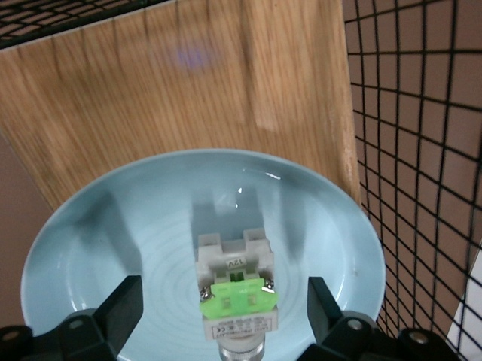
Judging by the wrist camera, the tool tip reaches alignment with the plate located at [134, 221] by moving up.
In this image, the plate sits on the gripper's left.
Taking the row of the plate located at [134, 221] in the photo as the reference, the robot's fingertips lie below it.
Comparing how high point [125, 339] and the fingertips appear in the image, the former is lower.
